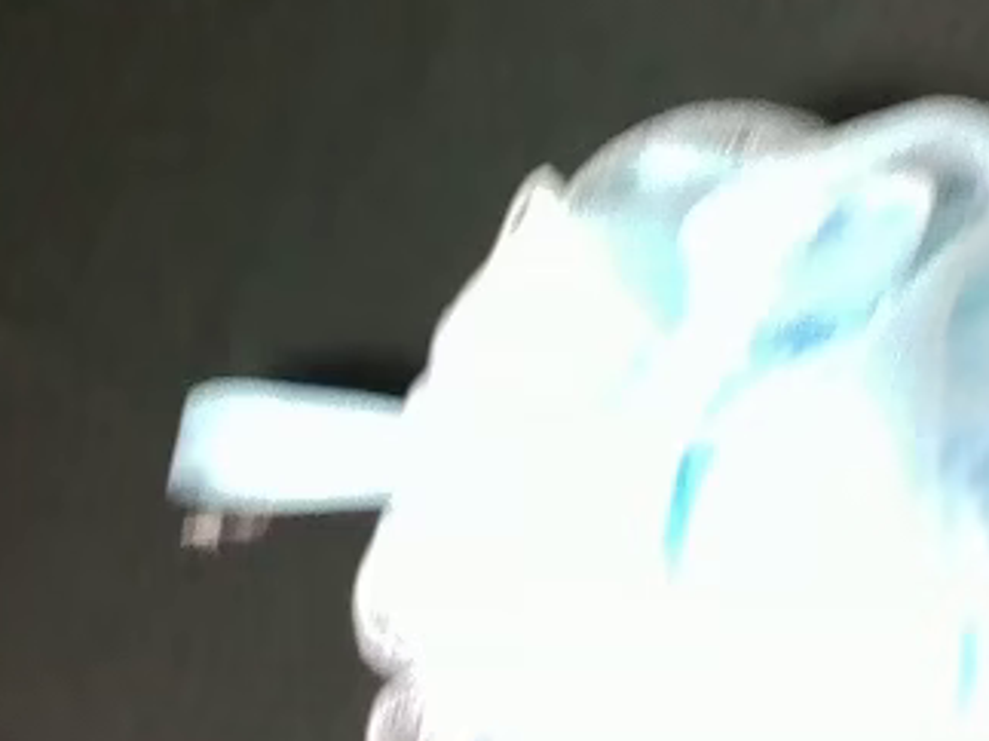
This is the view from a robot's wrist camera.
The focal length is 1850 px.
(1) How far does the arm still need to advance before the fingertips are even with the sponge? Use a full sentence.
Solution: Moving straight along its axis, the tool tip reaches the level of the sponge after 112 millimetres.
(2) Would the tool's pointing direction hit within 40 millimetres of the sponge? (Y/N)
Solution: N.
